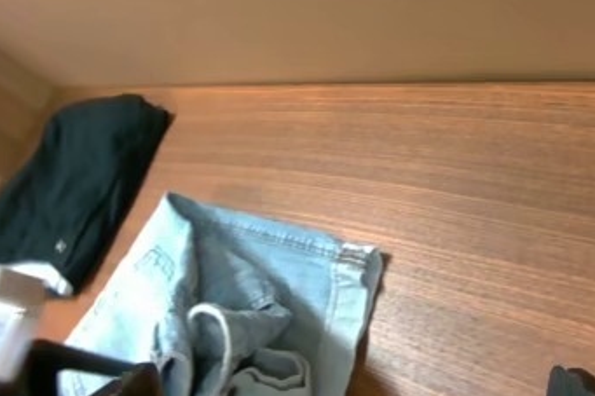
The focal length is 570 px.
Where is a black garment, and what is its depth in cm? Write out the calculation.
Location: (53, 218)
Opposite edges: (28, 259), (129, 94)
Size in the image = sqrt((129 - 28)^2 + (259 - 94)^2) = 193 px
Real size ≈ 22.5 cm
Distance = focal length * real size / size in the image = 570 * 22.5 / 193 = 66.5 cm
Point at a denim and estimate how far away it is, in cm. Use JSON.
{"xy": [252, 273], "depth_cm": 46.9}
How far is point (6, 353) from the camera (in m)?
0.257
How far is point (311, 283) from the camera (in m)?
0.445
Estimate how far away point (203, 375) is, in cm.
36.3
